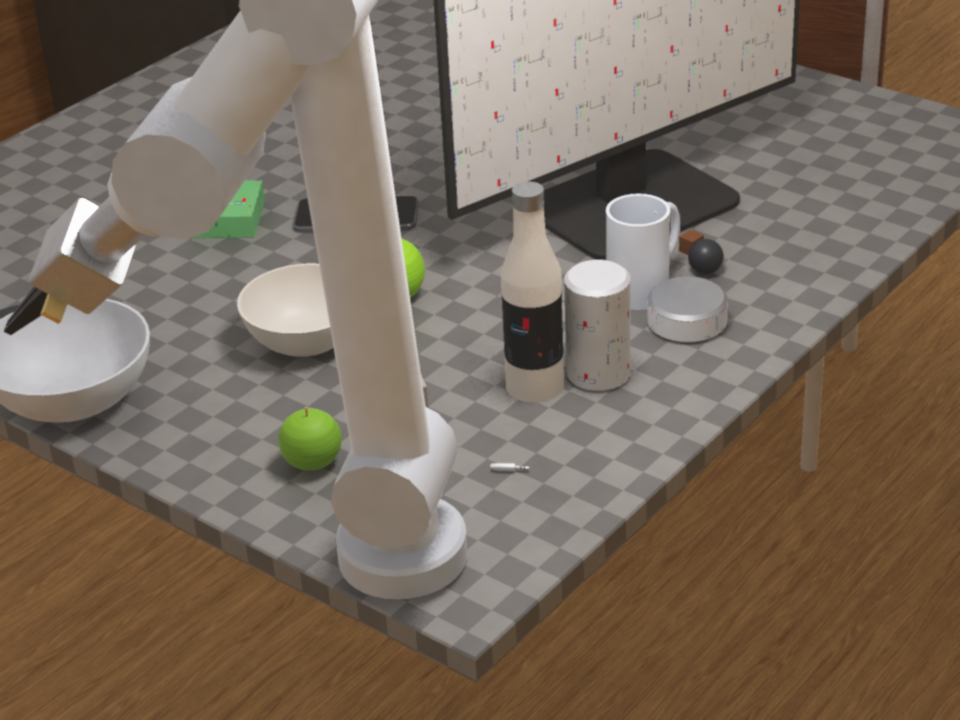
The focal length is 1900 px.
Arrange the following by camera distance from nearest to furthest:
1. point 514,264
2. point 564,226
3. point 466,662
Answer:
point 466,662, point 514,264, point 564,226

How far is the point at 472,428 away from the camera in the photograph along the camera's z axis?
1.897 meters

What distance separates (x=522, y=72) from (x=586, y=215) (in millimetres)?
233

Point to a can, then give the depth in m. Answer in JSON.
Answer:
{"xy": [597, 325], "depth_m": 1.889}

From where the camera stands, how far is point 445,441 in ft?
5.520

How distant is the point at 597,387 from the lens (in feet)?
6.338

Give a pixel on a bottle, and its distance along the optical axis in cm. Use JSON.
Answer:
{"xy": [532, 303], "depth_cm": 186.1}

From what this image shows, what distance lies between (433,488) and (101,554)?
5.430 feet

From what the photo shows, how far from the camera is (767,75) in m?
2.281

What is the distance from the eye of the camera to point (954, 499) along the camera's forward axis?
10.460 feet

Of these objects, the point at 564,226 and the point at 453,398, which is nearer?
the point at 453,398

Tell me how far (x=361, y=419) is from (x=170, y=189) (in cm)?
29.1

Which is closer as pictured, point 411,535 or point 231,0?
point 411,535

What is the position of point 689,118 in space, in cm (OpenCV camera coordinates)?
(24.7, -28.4, 223.4)

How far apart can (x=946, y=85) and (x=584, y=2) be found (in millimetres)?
2590

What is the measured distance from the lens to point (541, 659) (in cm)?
291.7

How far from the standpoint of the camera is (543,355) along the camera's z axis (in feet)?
6.227

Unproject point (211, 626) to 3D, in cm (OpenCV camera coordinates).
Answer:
(-42.6, 42.3, 301.4)

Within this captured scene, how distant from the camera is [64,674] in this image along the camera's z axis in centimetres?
293.9
